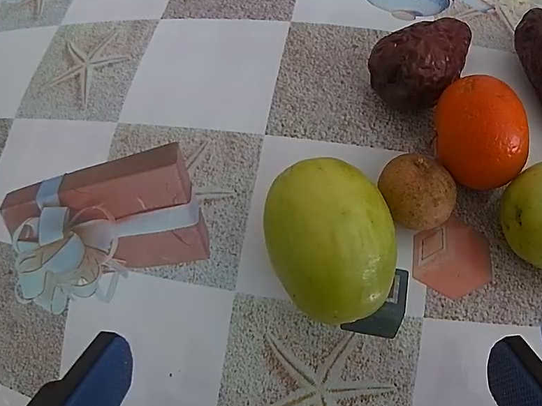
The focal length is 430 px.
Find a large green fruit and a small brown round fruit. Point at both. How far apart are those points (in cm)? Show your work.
Large green fruit: at (329, 241), depth ≈ 11.3 cm
Small brown round fruit: at (415, 190), depth ≈ 13.3 cm
Difference in the image plane ≈ 3.2 cm
Depth difference = 13.3 − 11.3 = 2.0 cm
Total distance = √(difference in the image plane² + depth difference²) = √(3.2² + 2.0²) = 3.8 cm
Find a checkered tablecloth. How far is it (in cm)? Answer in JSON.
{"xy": [228, 54], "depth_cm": 17.9}
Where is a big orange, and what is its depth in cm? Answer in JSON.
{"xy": [482, 131], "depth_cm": 12.6}
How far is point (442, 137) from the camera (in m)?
0.13
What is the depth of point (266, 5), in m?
0.19
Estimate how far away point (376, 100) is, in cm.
16.8
